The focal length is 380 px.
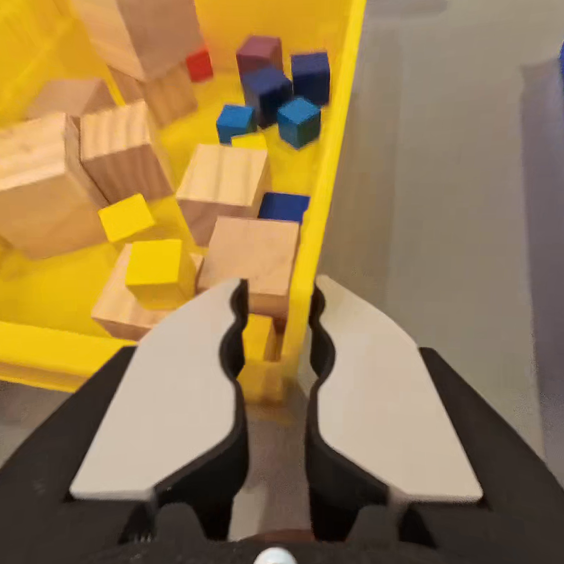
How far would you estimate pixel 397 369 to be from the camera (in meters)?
0.086

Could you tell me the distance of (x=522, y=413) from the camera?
6.36 inches

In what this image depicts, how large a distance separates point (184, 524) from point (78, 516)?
1.7 centimetres

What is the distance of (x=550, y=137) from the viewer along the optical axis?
25.0 centimetres

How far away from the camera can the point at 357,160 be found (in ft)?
0.834

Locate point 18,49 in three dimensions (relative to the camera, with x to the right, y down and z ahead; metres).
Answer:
(-0.159, -0.139, 0.242)

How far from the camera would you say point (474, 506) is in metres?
0.059

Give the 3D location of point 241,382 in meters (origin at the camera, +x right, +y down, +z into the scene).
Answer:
(-0.014, 0.035, 0.128)

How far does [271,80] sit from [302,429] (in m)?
0.217

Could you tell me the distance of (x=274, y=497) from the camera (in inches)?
5.94

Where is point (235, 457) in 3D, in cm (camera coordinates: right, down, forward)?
(-0.9, 3.3, 6.9)

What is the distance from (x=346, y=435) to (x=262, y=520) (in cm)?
10.4

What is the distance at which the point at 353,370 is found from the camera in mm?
85

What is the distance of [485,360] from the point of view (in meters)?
0.175

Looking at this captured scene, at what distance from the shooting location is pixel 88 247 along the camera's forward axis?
9.00 inches
